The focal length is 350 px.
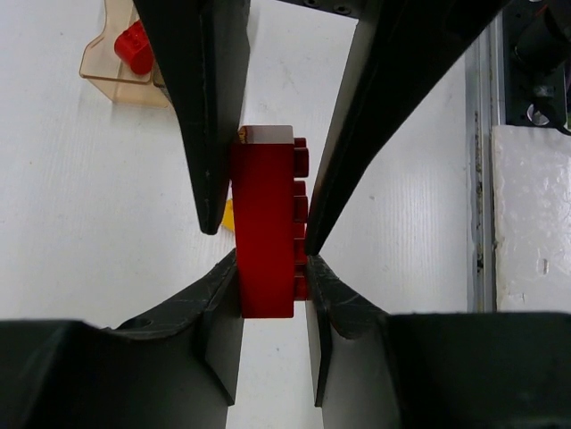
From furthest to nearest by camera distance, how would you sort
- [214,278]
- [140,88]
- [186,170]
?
[186,170]
[140,88]
[214,278]

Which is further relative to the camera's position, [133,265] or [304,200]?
[133,265]

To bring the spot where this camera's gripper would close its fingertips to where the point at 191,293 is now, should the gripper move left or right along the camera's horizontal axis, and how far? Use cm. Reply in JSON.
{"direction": "left", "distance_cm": 2.1}

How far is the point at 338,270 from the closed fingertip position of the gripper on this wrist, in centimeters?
26.9

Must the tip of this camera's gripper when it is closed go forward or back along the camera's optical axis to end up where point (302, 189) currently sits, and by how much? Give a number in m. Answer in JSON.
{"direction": "back", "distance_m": 0.026}

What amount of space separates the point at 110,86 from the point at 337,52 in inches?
10.98

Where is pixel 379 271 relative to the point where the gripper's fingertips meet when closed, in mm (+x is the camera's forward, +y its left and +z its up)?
(258, -113, -44)

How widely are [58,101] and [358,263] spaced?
42.1 centimetres

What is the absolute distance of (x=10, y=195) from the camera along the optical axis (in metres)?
0.414

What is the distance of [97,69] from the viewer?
390 mm

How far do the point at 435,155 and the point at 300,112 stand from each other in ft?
0.579

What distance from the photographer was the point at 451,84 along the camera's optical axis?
1.462 ft

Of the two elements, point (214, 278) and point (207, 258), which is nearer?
point (214, 278)

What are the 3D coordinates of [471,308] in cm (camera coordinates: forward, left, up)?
(40.3, -21.3, -10.4)

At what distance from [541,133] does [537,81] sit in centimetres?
6.8

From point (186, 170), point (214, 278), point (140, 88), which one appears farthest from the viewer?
point (186, 170)

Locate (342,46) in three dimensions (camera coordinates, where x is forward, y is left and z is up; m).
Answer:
(0.451, -0.070, 0.224)

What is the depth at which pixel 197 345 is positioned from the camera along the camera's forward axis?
0.070 m

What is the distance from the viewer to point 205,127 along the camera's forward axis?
0.086 metres

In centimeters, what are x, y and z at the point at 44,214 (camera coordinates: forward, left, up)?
(41.1, 29.1, 0.5)

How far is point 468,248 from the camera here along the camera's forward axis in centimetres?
41.4

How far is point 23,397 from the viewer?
0.097ft

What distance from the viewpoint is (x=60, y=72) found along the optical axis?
1.440ft

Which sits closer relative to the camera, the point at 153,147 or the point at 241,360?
the point at 241,360

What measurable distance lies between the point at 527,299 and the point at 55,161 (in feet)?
1.924

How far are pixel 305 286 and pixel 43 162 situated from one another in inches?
17.13

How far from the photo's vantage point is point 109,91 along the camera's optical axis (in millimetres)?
405
